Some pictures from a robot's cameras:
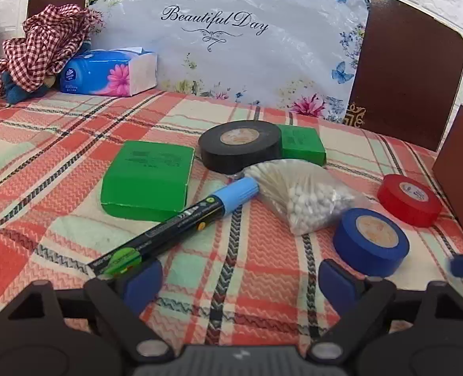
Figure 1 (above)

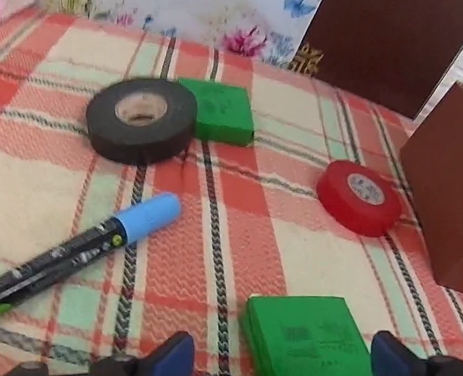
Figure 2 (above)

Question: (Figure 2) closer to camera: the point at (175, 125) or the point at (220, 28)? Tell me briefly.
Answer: The point at (175, 125), it seems.

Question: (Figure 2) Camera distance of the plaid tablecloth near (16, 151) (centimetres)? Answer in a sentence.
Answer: The depth is 23.5 centimetres.

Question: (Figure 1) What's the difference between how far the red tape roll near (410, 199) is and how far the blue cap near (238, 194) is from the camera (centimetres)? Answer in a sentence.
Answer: The gap is 4.1 centimetres.

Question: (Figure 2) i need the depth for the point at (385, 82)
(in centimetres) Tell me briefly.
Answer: Approximately 51.0 centimetres.

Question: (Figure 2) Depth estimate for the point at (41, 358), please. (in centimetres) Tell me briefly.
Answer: Roughly 15.1 centimetres.

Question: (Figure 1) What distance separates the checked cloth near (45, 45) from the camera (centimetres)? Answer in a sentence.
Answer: That's 32.0 centimetres.

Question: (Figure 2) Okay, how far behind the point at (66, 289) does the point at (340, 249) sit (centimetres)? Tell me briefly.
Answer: By about 9.7 centimetres.

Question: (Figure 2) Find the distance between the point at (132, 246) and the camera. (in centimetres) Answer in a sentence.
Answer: The point at (132, 246) sits about 21.6 centimetres away.

